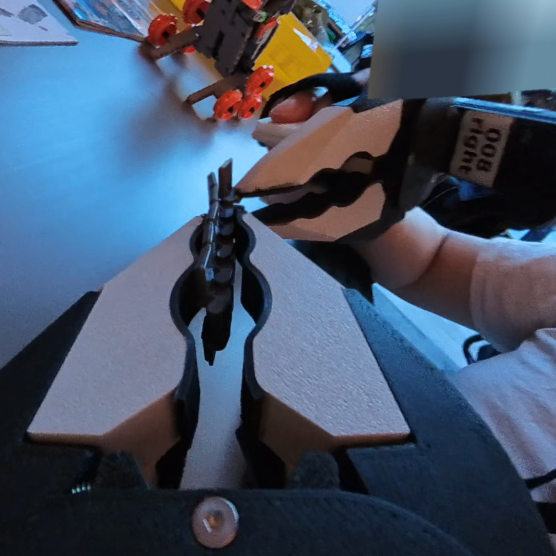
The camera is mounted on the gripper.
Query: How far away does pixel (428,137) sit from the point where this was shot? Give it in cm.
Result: The camera is 22.5 cm from pixel (428,137).
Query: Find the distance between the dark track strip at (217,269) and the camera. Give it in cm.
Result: Roughly 11.6 cm from the viewpoint.
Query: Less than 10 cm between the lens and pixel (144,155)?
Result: nope
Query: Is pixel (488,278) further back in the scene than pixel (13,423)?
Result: yep
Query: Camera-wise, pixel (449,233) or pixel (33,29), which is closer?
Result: Looks like pixel (33,29).
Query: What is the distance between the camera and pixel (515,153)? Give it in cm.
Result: I'd say 22.0 cm.
